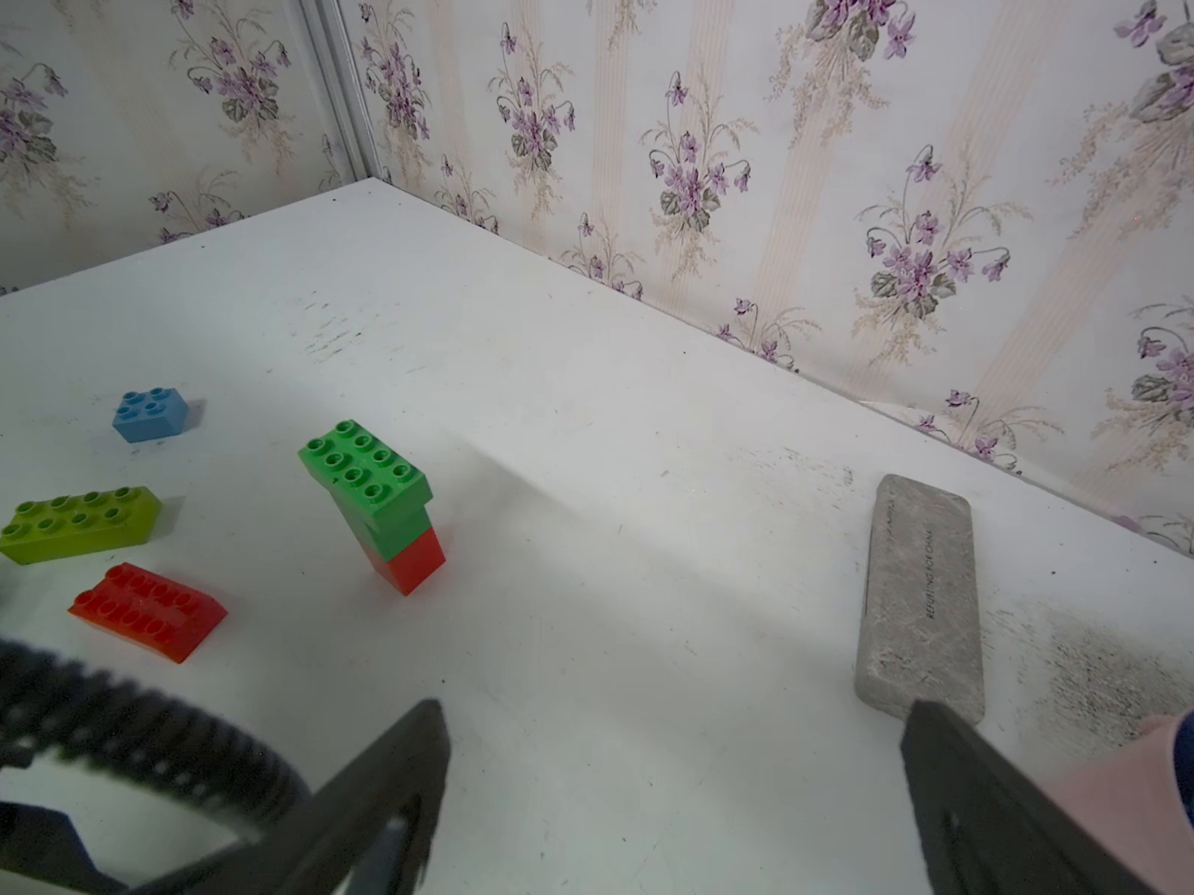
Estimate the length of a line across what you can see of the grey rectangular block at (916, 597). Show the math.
Real span ≈ 7.5 cm
Endpoints: (864, 594), (978, 601)
Span in the image = √((978 - 864)² + (601 - 594)²) = 114 px
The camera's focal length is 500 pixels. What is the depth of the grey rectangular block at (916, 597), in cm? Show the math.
Depth = focal length · real span / span in the image = 500 · 7.5 / 114 = 32.9 cm
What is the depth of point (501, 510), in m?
0.374
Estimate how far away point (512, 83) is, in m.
0.562
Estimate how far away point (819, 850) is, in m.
0.259
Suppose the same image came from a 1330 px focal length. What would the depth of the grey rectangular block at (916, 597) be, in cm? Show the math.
Depth = focal length · real span / span in the image = 1330 · 7.5 / 114 = 87.5 cm
